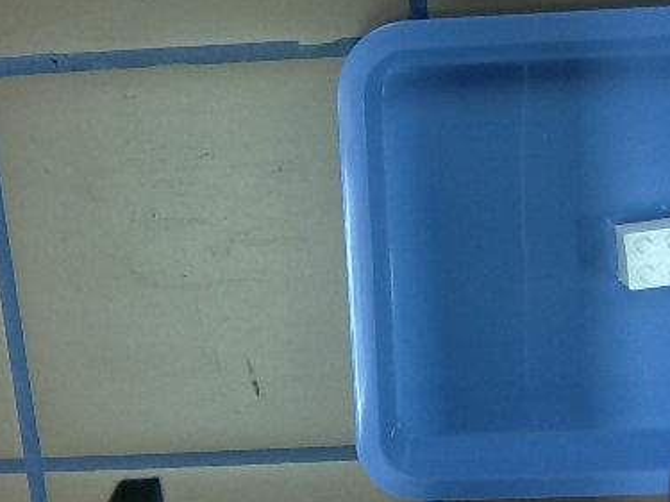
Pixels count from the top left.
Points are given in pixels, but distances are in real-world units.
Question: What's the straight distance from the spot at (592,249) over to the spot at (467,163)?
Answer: Around 8.6cm.

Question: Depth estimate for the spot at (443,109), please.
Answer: It's roughly 44.1cm from the lens.

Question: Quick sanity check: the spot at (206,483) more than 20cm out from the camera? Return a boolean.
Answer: True

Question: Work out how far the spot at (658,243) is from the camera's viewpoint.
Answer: That's 43.5cm.

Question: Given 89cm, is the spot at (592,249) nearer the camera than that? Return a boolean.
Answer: True

